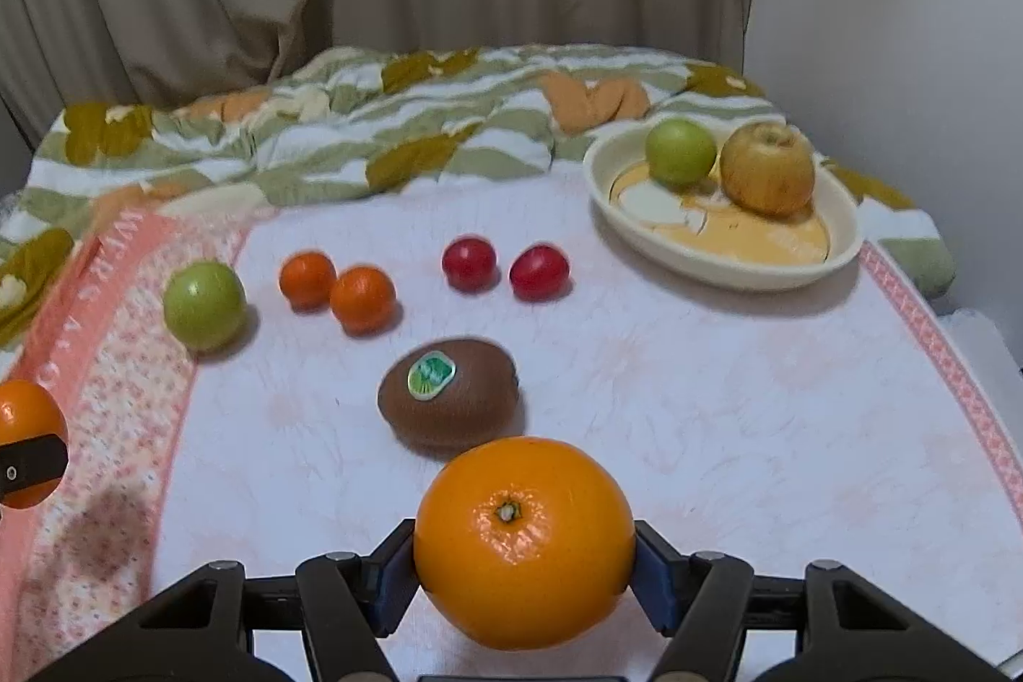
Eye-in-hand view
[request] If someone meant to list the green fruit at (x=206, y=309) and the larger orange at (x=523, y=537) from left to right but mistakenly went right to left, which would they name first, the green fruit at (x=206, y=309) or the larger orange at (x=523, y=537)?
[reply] The larger orange
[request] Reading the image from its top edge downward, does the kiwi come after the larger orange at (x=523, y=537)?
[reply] No
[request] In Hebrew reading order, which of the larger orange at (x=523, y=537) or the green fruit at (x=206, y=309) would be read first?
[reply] The larger orange
